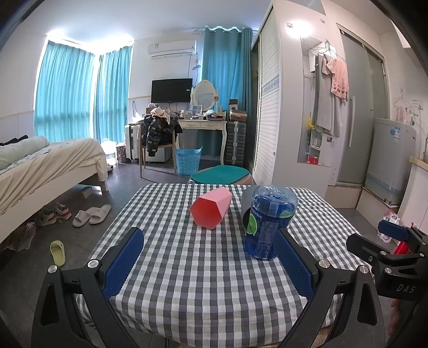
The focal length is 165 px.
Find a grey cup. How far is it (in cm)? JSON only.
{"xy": [246, 206], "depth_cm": 30.5}
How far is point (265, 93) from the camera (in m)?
1.576
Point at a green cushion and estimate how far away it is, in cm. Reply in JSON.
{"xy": [219, 174], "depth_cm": 76.5}
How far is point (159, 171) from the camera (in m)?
2.266
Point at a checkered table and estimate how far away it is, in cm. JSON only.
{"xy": [201, 272], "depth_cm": 21.6}
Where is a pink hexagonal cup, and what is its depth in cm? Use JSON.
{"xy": [211, 207], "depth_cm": 30.6}
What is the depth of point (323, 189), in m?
1.293
